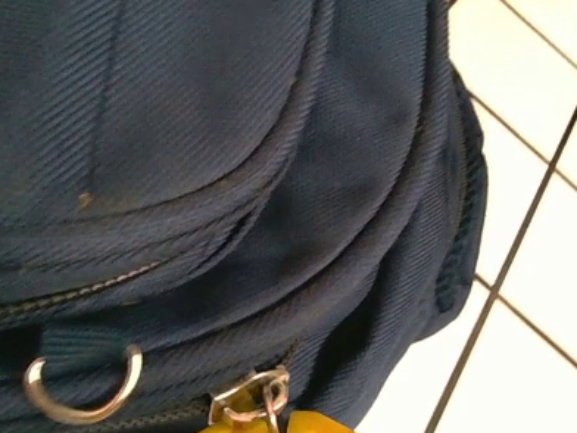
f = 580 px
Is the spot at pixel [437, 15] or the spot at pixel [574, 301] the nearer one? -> the spot at pixel [437, 15]
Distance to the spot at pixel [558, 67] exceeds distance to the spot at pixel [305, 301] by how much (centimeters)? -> 27 centimeters
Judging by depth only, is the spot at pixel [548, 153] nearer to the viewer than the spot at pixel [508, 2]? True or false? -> true
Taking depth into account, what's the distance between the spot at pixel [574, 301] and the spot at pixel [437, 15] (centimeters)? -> 20 centimeters
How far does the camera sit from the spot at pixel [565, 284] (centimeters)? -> 28 centimeters
